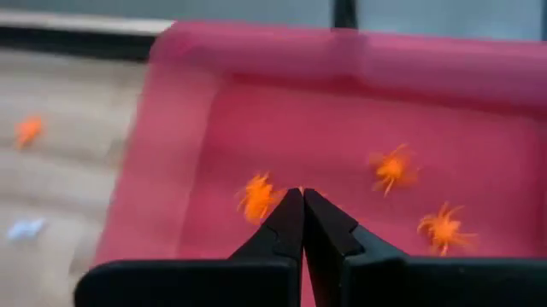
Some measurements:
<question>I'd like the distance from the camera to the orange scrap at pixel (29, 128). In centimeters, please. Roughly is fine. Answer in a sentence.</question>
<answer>Measured from the camera, the orange scrap at pixel (29, 128) is 25 cm away.</answer>
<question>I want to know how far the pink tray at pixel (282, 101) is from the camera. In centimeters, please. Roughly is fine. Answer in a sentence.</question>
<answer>The camera sees the pink tray at pixel (282, 101) at a depth of 21 cm.</answer>
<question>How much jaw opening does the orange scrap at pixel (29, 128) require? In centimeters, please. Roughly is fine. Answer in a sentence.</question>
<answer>The real width of the orange scrap at pixel (29, 128) is roughly 3 cm.</answer>
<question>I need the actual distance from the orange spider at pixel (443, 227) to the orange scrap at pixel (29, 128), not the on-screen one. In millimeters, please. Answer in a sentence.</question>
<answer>Going straight from the orange spider at pixel (443, 227) to the orange scrap at pixel (29, 128) covers 350 mm.</answer>
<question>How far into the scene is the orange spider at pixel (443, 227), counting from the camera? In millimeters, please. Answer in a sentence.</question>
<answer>Relative to the camera, the orange spider at pixel (443, 227) sits at a depth of 174 mm.</answer>
